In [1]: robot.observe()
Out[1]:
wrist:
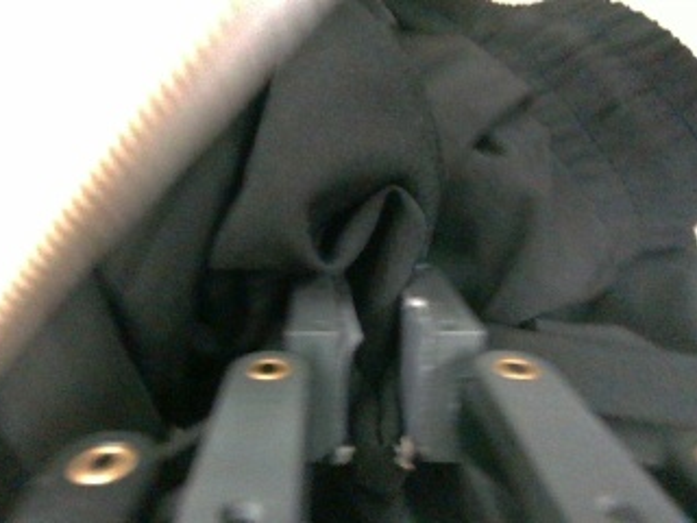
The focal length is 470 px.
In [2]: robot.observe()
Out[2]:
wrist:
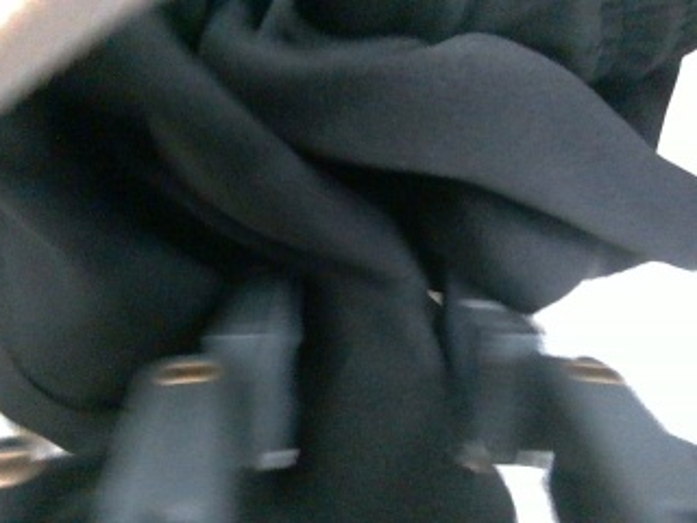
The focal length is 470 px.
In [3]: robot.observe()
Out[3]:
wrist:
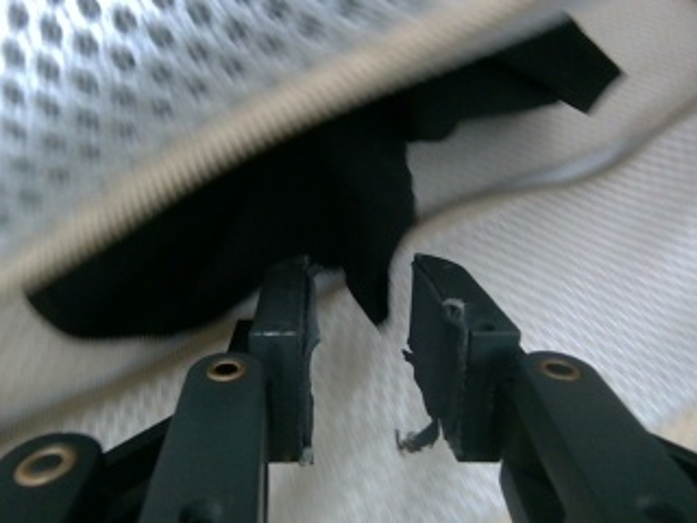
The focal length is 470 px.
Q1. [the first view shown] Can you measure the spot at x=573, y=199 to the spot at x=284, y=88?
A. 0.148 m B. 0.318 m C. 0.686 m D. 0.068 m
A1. D

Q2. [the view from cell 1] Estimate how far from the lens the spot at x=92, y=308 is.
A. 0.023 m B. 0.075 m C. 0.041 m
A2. B

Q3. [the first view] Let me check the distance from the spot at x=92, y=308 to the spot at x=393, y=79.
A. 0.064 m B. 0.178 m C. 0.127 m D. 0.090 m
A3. A

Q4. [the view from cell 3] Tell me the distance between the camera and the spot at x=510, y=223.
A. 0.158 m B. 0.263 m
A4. A

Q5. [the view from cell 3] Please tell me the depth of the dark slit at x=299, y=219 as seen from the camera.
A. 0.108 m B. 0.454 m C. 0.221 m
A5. A

